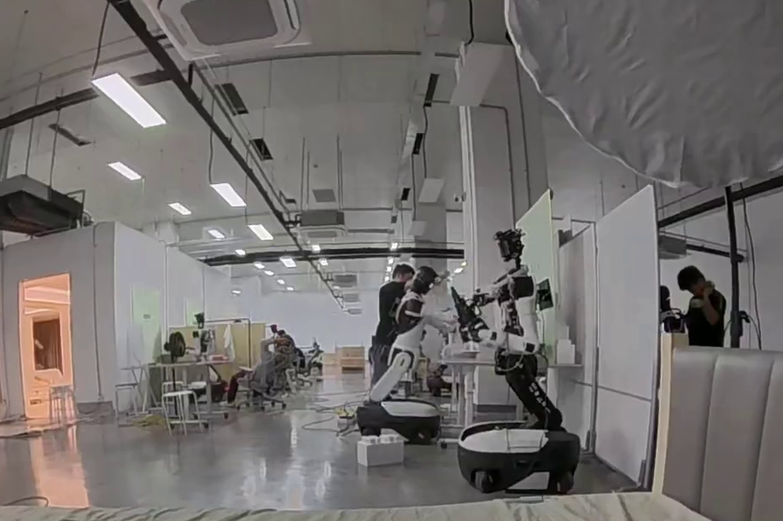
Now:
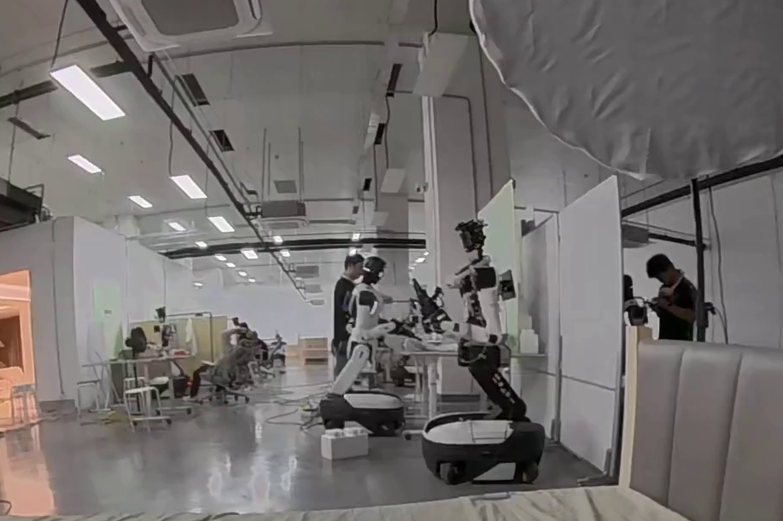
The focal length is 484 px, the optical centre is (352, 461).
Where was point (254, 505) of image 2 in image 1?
[289, 507]
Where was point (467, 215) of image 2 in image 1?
[505, 224]
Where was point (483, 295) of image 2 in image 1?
[521, 304]
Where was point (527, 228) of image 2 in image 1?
[564, 239]
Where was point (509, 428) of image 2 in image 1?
[544, 437]
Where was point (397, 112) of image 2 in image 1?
[435, 122]
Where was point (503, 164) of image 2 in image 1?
[540, 175]
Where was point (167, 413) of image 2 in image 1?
[204, 418]
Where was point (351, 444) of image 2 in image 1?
[387, 451]
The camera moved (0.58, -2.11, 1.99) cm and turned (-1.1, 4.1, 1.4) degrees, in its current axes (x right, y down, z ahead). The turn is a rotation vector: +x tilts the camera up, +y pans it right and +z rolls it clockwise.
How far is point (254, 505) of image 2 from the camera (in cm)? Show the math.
Same point in image 1: (289, 507)
Lens distortion: small
Corrected for the turn = (289, 507) rotated by (1.1, -4.1, -1.4) degrees = (255, 500)
Disparity in y = 500 - 505 = -5 px, too small to triangulate
Depth by eye ≈ 266.2 cm
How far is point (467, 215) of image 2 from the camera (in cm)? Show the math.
Same point in image 1: (505, 224)
Lens distortion: too large to triangulate
Depth by eye ≈ 542.7 cm
